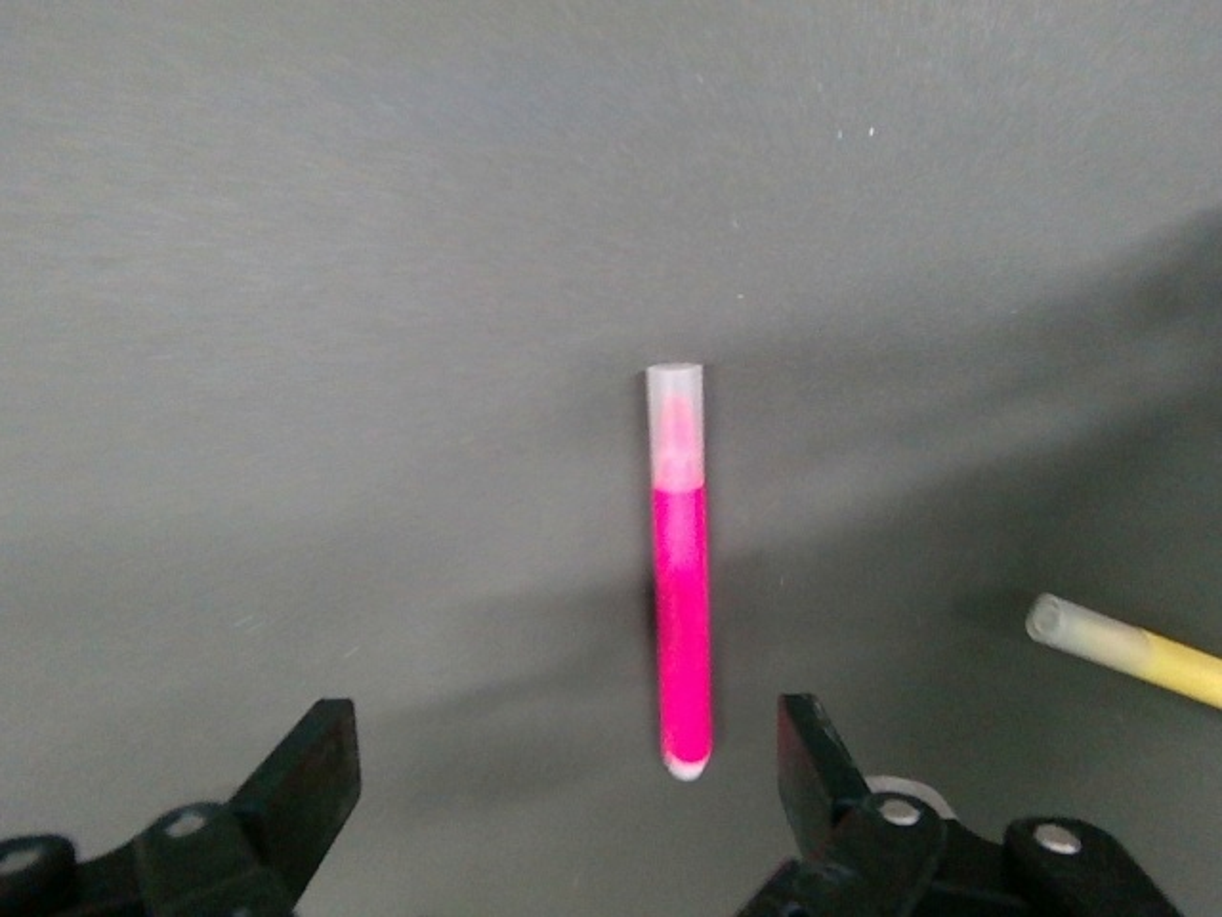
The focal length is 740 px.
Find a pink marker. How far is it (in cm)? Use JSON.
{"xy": [676, 386], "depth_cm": 21.4}
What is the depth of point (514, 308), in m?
0.215
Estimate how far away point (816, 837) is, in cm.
12.1
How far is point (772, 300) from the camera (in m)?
0.219
